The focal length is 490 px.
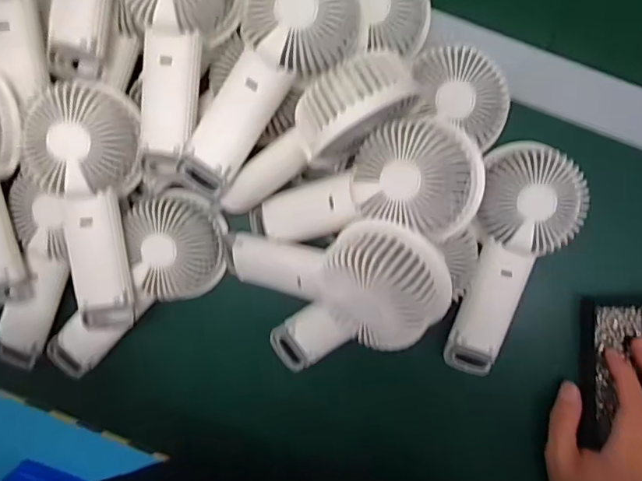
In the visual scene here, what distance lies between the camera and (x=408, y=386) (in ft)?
1.511

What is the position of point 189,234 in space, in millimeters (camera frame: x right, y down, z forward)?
(-104, -5, 390)

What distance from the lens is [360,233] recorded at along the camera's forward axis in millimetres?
332

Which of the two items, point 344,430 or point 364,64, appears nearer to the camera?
point 364,64

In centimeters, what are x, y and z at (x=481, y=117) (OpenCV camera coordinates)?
(11.5, -8.9, 35.0)

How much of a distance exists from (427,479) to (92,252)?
0.347m

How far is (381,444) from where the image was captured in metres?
0.460

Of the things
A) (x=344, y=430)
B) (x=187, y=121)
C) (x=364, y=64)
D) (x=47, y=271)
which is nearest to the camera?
(x=364, y=64)

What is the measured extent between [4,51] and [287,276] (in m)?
0.264

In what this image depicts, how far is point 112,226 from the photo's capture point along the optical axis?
36.6cm

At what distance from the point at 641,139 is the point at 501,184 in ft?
0.422

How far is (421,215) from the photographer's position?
1.046ft

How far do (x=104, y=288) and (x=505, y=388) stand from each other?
33.9cm

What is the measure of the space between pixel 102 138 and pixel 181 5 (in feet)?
0.346

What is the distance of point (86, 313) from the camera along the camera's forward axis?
0.377 m

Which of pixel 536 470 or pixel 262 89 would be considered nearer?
pixel 262 89

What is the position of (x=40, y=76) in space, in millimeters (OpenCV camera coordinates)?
(-212, -124, 375)

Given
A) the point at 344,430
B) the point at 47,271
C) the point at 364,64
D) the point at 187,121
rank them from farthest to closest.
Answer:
the point at 344,430 → the point at 47,271 → the point at 187,121 → the point at 364,64

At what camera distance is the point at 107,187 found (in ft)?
1.167

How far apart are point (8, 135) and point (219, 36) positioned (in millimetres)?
172

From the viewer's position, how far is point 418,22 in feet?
1.200

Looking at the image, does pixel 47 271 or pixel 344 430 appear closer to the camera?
pixel 47 271

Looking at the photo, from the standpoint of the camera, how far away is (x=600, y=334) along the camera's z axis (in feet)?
1.267
